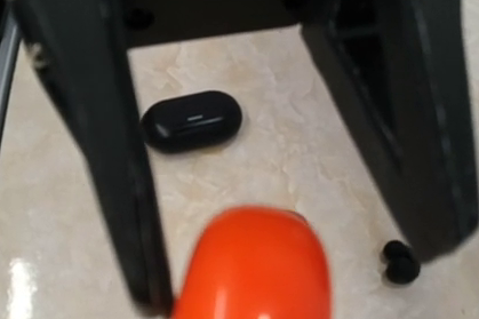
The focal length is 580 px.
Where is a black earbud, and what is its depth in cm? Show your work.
Location: (401, 262)
Edges: (398, 240), (404, 285)
Size in the image = sqrt((404 - 398)**2 + (285 - 240)**2) = 45 px
Physical size ~ 2.6 cm
Depth = focal length * physical size / size in the image = 580 * 2.6 / 45 = 33.5 cm
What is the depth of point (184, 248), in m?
0.335
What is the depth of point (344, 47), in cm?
12.5
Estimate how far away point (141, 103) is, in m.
0.407
